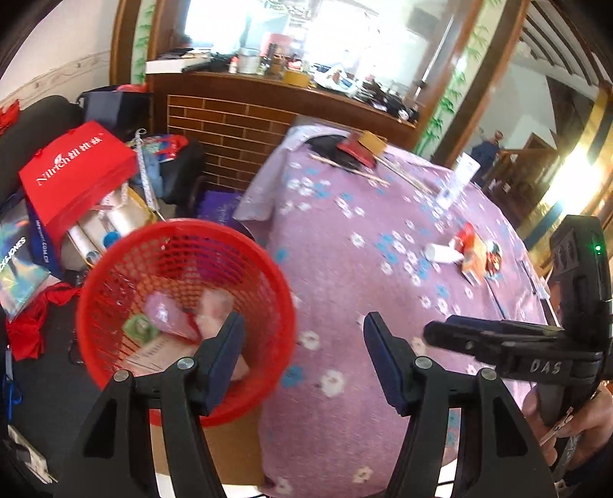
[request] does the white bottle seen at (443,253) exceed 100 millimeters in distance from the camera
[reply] yes
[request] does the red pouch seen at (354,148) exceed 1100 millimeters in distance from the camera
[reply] no
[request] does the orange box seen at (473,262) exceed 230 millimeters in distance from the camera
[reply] yes
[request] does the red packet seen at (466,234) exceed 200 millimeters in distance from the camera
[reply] yes
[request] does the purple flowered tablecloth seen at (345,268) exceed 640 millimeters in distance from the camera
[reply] no
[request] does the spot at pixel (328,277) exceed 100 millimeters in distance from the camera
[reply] yes
